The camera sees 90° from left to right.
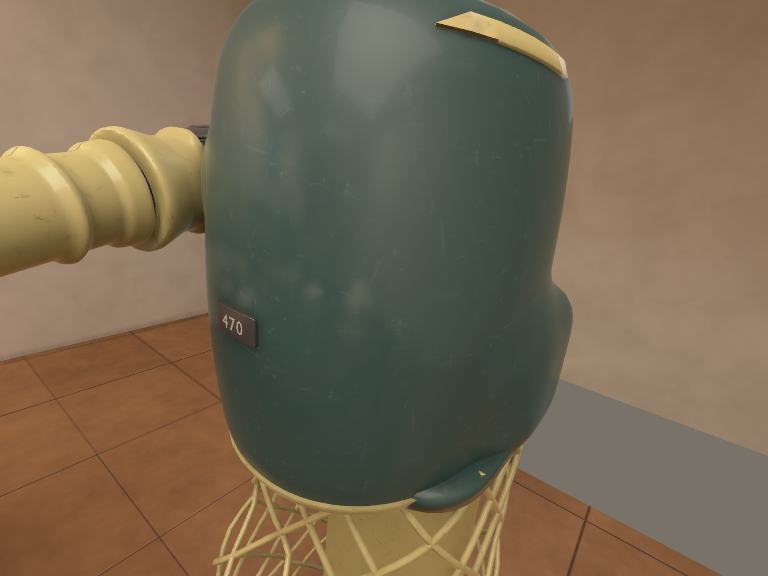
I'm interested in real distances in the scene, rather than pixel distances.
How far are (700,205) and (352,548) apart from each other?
100.77 inches

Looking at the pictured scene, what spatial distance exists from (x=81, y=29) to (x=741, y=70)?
11.995 feet

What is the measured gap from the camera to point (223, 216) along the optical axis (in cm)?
33.2

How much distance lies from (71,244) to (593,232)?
2.784 metres

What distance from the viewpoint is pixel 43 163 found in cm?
32.1

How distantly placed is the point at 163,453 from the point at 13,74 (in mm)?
2178

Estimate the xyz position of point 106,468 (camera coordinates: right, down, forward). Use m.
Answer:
(-1.195, 0.777, 1.661)

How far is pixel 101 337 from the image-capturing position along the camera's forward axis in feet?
9.033

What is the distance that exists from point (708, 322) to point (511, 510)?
1.669 m

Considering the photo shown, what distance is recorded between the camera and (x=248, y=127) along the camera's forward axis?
0.981 ft

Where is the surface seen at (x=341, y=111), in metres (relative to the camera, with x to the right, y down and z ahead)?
(-0.030, -0.123, 0.269)

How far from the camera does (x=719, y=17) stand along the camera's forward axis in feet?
6.637

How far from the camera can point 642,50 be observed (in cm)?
223.6

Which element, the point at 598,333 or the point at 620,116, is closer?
the point at 620,116

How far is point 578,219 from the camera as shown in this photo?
2.591 metres

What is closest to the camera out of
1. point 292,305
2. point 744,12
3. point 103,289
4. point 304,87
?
point 304,87

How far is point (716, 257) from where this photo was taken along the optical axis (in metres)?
2.197

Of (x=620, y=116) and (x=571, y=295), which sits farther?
(x=571, y=295)

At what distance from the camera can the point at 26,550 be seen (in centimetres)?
130.2

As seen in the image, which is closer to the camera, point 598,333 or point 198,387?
point 198,387

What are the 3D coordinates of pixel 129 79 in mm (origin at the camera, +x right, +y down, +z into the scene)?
(-1648, -1350, 2498)

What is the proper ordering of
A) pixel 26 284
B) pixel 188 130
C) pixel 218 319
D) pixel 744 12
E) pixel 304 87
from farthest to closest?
1. pixel 26 284
2. pixel 744 12
3. pixel 188 130
4. pixel 218 319
5. pixel 304 87

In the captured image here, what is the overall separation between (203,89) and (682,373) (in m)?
3.801
